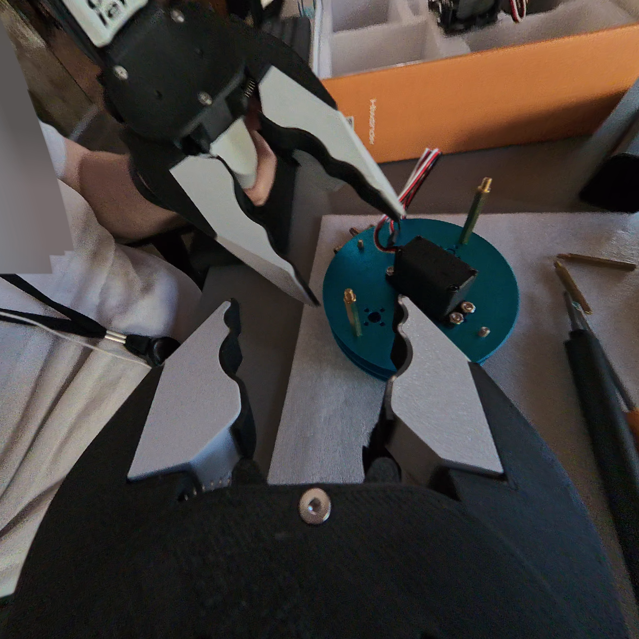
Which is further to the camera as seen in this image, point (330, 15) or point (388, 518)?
point (330, 15)

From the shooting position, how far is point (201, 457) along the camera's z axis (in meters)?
0.06

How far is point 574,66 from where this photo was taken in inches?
8.97

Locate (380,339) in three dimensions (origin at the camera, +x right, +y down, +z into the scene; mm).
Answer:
(37, 12, 162)

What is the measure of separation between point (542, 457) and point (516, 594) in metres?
0.03

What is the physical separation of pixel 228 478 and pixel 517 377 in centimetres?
18.7

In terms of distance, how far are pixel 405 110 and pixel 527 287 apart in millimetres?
200

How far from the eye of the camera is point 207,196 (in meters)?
0.14

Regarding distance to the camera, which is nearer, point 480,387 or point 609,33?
point 480,387

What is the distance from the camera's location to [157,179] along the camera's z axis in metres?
0.14

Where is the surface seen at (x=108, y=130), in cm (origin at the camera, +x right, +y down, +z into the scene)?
(-170.0, -152.5, 216.5)

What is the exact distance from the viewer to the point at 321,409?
7.35 inches

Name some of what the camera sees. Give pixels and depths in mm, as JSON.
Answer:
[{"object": "black servo", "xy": [432, 276], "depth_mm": 141}, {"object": "blue disc", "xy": [501, 294], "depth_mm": 162}, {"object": "orange box", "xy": [467, 97], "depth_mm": 249}]

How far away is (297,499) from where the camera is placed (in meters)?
0.05

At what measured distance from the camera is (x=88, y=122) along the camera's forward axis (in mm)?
2310

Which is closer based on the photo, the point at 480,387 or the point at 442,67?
the point at 480,387

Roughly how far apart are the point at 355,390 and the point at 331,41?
1.329ft

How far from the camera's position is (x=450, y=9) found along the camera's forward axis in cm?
26.4
